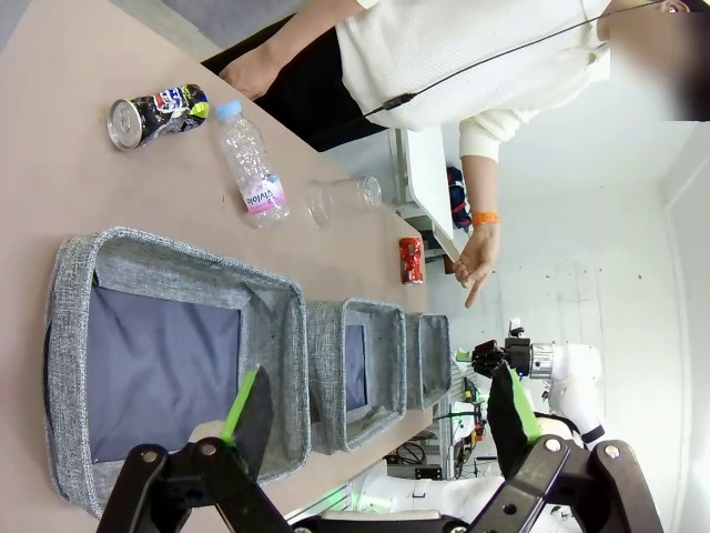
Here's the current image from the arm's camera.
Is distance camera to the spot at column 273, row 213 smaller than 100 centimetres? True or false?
True.
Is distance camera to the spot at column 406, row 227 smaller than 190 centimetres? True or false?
True.
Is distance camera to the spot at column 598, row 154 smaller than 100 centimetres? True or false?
False.
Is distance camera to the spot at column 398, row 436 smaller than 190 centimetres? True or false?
True.
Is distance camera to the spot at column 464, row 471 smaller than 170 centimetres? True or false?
False.
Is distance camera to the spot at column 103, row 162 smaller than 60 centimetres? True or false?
True.
